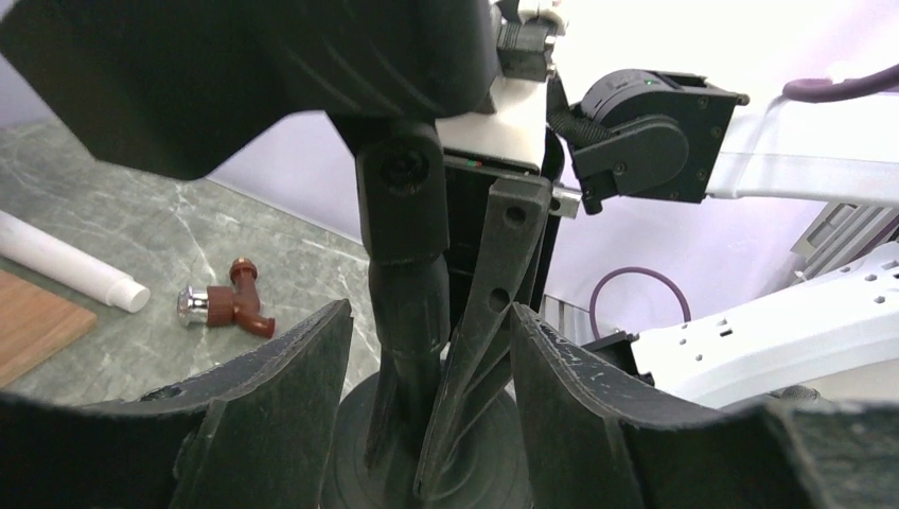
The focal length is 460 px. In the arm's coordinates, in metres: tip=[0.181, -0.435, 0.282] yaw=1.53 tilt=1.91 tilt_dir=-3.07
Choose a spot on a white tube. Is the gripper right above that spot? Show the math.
White tube: pixel (32, 248)
Spot straight below the gripper: (399, 388)
Offset right in the picture: about -0.312 m
Offset up in the picture: about 0.228 m
Picture right, in the arm's axes = (cos(yaw), sin(yaw)) = (cos(1.53), sin(1.53)) = (0.041, 0.999)
Picture up, in the arm's axes = (-sin(yaw), cos(yaw)) = (-0.999, 0.041)
Move = offset right * picture right + offset up * picture up = -0.312 * (0.041, 0.999) + 0.228 * (-0.999, 0.041) = (-0.241, -0.302) m
Target = tip + move = (0.181, -0.435) + (-0.241, -0.302) = (-0.060, -0.737) m
Distance to move = sqrt((-0.241)^2 + (-0.302)^2) = 0.386 m
Lined up (within 0.02 m)? 0.386 >= 0.02, so no
